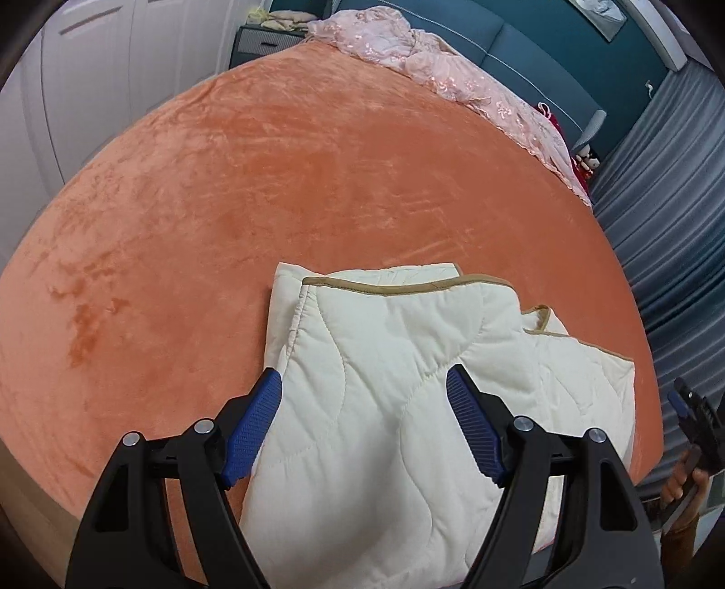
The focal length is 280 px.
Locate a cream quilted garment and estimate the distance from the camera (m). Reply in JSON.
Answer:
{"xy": [408, 362], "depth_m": 0.171}

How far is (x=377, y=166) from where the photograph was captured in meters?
0.42

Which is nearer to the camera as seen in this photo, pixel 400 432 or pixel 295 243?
pixel 400 432

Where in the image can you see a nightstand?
[258, 43]

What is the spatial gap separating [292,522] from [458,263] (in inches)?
13.79

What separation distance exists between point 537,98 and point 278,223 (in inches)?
73.28

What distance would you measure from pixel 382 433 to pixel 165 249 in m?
0.24

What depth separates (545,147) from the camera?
1.10 metres

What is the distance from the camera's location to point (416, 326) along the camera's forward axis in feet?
0.60

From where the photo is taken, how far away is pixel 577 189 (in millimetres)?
1142

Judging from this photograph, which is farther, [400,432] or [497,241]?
[497,241]

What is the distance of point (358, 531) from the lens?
0.398 feet

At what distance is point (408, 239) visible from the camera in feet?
1.15

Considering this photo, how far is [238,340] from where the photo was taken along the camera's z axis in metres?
0.21

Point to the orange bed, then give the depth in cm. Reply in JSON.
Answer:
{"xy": [316, 181], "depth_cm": 34.1}

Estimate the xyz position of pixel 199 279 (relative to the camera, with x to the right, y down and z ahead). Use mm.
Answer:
(-143, -13, 217)

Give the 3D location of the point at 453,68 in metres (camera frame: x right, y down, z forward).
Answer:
(0.431, -1.061, 0.937)

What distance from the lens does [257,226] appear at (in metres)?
0.27

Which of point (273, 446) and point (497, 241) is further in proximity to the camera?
point (497, 241)

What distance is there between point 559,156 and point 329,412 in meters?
1.69
